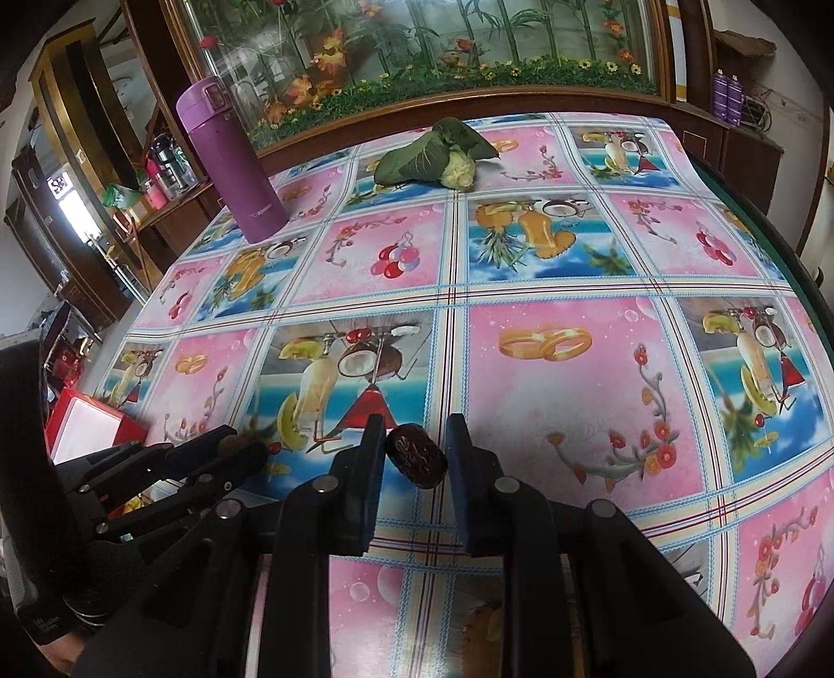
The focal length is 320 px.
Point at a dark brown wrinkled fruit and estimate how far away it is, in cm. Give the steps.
Location: (415, 455)
Opposite edges: (399, 470), (434, 441)
Size in pixels = sqrt((434 - 399)^2 + (470 - 441)^2) = 45 px
Real size: about 1.8 cm
Depth = focal length * real size / size in pixels = 320 * 1.8 / 45 = 12.8 cm
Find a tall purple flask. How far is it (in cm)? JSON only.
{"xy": [207, 113], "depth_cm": 22.3}
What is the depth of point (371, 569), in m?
0.119
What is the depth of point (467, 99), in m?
0.844
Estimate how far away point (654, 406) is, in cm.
12.9
